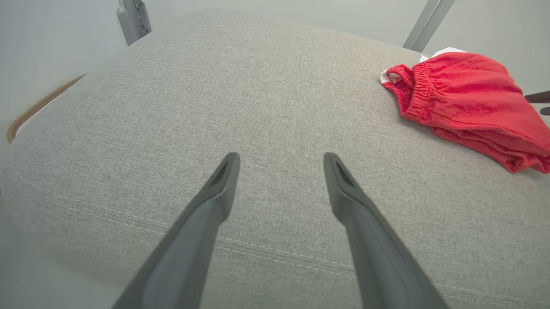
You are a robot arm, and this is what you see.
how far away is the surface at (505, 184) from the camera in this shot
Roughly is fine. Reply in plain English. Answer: From where the picture was taken, the surface at (505, 184) is about 21 cm away.
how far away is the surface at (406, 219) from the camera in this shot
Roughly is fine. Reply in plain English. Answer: From where the picture was taken, the surface at (406, 219) is about 18 cm away.
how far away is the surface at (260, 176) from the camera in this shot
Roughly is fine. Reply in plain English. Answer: From where the picture was taken, the surface at (260, 176) is about 19 cm away.
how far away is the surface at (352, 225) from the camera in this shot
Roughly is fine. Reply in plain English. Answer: From where the picture was taken, the surface at (352, 225) is about 7 cm away.
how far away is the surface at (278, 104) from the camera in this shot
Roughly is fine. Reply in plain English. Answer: From where the picture was taken, the surface at (278, 104) is about 24 cm away.
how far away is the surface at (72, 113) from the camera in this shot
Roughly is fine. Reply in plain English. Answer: From where the picture was taken, the surface at (72, 113) is about 20 cm away.
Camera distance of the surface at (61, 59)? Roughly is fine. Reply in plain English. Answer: The surface at (61, 59) lies at roughly 48 cm from the camera.
